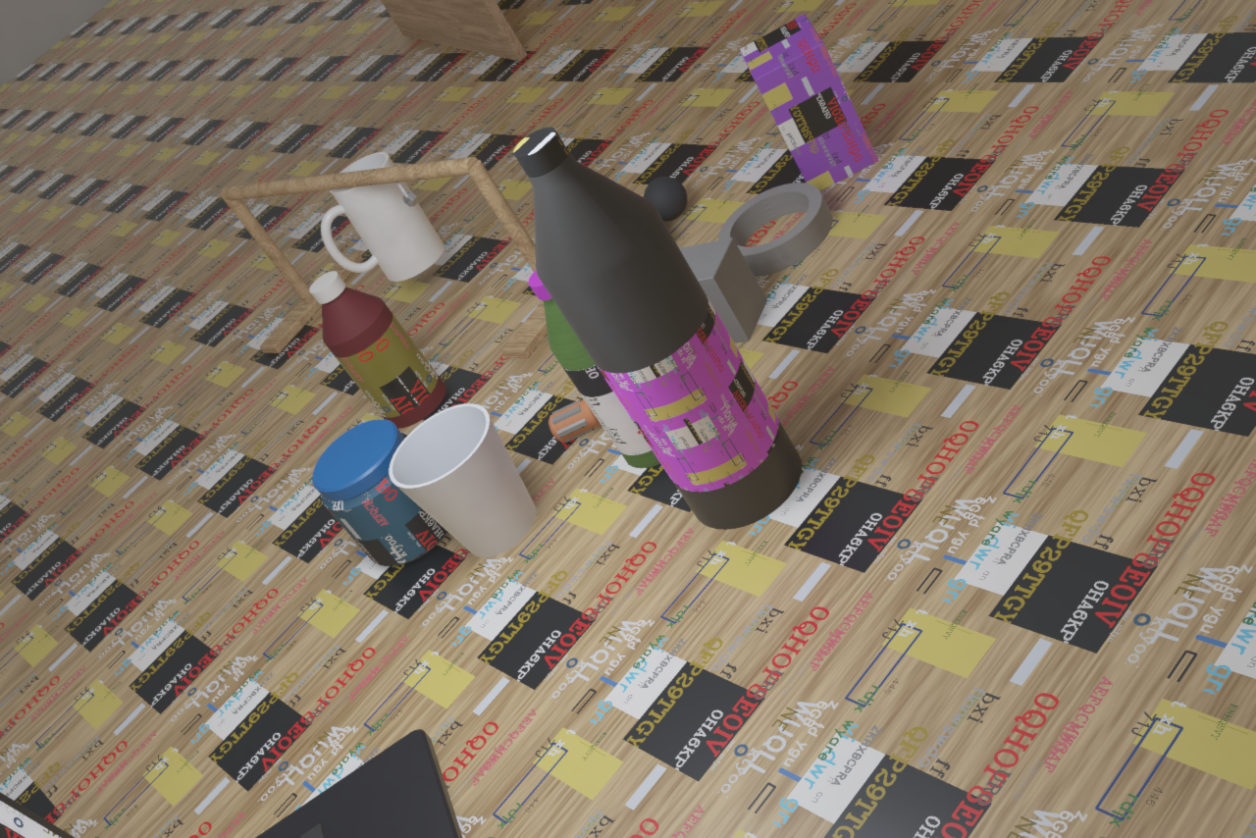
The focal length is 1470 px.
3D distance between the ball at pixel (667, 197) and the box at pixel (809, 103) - 0.2 meters.
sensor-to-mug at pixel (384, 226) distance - 1.5 meters.
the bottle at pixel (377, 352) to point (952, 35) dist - 0.6 meters.
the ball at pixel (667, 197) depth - 1.4 meters.
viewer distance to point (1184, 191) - 1.1 meters.
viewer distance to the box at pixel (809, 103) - 1.3 meters.
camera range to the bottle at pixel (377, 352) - 1.3 meters.
